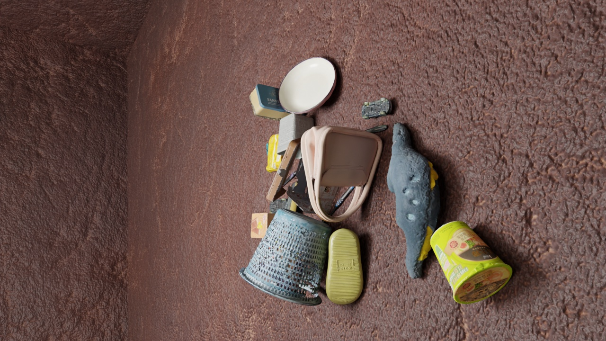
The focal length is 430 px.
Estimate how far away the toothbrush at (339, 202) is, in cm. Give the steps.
Opposite edges: (353, 186), (329, 215)
Actual span across the line of sight ≈ 10.0 cm
Span in pixels = √((353 − 329)² + (215 − 186)²) = 38 px
Distance = focal length × actual span / span in pixels = 430 × 10.0 / 38 = 113.2 cm
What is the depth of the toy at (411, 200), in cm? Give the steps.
Opposite edges: (403, 123), (420, 277)
Actual span across the line of sight ≈ 33.1 cm
Span in pixels = √((420 − 403)² + (277 − 123)²) = 155 px
Distance = focal length × actual span / span in pixels = 430 × 33.1 / 155 = 91.8 cm
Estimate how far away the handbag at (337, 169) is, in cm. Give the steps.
Opposite edges: (339, 126), (339, 221)
Actual span across the line of sight ≈ 23.1 cm
Span in pixels = 221 − 126 = 95 px
Distance = focal length × actual span / span in pixels = 430 × 23.1 / 95 = 104.6 cm
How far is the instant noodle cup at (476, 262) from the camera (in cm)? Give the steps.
Opposite edges: (433, 232), (496, 292)
Actual span across the line of sight ≈ 16.1 cm
Span in pixels = √((496 − 433)² + (292 − 232)²) = 87 px
Distance = focal length × actual span / span in pixels = 430 × 16.1 / 87 = 79.6 cm
